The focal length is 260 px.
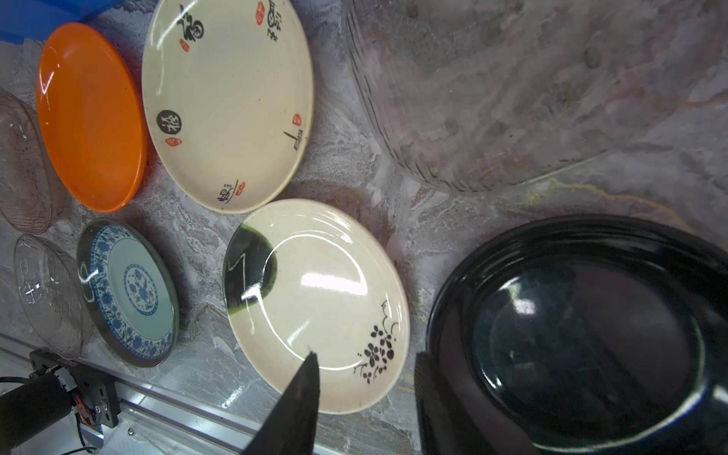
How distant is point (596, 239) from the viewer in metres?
0.124

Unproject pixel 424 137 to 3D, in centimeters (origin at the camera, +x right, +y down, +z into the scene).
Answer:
(3.5, -4.7, 15.1)

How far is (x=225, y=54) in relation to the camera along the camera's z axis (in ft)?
0.610

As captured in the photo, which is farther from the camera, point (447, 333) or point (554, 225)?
point (447, 333)

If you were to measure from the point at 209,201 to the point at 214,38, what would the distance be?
0.112 meters

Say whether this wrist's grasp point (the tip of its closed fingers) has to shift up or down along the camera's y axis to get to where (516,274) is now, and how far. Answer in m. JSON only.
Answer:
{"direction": "up", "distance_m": 0.023}

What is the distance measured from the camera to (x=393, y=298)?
0.164 m

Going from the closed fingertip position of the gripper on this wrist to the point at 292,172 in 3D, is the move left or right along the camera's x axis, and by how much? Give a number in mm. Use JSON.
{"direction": "left", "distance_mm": 47}

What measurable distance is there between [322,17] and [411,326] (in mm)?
197

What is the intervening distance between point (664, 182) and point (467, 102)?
3.83 inches

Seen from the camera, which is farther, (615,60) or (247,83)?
(247,83)

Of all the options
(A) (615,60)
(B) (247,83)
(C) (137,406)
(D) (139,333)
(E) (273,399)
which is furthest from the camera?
(C) (137,406)

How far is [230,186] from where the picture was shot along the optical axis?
7.95 inches

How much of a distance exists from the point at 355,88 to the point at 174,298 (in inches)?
9.41

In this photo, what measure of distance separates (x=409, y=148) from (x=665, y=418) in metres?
0.189

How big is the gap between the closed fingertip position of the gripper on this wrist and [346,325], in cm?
10.2

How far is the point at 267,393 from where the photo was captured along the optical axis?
0.240 meters

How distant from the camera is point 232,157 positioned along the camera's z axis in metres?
0.200

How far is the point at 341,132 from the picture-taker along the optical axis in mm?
169

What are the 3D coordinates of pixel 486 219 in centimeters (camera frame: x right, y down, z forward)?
(7.0, -0.1, 14.8)

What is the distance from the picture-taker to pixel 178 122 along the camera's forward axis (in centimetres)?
20.8

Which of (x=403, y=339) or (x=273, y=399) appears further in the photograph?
(x=273, y=399)

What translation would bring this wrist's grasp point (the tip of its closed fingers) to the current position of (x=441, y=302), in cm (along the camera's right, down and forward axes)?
(4.7, -0.4, 6.2)

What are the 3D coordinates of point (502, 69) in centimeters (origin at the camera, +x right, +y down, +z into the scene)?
(7.1, -7.4, 13.3)

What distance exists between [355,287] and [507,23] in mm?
169

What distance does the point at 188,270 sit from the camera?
24.7cm

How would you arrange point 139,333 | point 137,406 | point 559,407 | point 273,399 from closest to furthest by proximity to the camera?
point 559,407
point 273,399
point 139,333
point 137,406
